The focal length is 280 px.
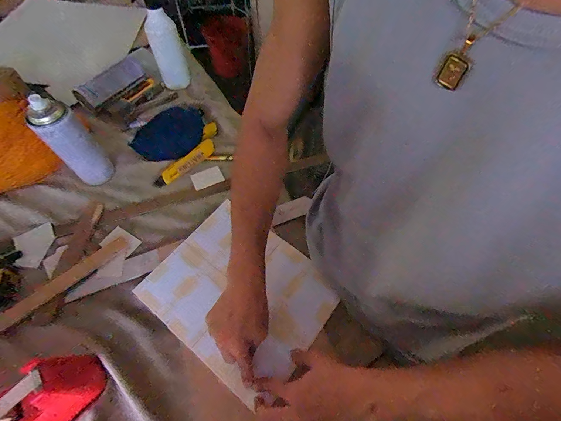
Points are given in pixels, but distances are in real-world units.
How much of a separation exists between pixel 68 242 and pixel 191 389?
1.109 feet

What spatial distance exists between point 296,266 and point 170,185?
1.019ft

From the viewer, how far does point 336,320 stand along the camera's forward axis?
43.0 cm

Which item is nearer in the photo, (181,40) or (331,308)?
(331,308)

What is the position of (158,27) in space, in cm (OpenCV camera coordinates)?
(-27.6, -41.4, 62.5)

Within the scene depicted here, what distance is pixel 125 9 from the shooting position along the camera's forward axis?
91.0 centimetres

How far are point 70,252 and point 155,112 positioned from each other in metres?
0.371

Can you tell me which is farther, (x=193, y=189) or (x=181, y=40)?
(x=181, y=40)

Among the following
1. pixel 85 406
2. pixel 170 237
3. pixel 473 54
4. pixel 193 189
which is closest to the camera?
pixel 473 54

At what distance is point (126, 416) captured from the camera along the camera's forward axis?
0.368 m

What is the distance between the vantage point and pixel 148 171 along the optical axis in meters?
0.590

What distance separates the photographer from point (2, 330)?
1.350 feet

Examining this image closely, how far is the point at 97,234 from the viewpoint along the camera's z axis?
0.504 metres

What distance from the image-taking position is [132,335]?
42.6 centimetres

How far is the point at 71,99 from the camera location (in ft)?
3.014

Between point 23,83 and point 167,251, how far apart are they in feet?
2.144

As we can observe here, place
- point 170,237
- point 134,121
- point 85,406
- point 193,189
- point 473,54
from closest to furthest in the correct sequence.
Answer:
1. point 473,54
2. point 85,406
3. point 170,237
4. point 193,189
5. point 134,121

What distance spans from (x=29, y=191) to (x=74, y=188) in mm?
86

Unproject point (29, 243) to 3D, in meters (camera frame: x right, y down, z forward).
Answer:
(-0.446, 0.059, 0.492)

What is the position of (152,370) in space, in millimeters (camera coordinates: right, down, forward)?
(-188, 235, 406)

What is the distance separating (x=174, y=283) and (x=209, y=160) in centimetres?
26.8

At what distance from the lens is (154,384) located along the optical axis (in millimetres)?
397

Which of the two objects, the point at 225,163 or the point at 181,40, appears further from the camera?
the point at 181,40
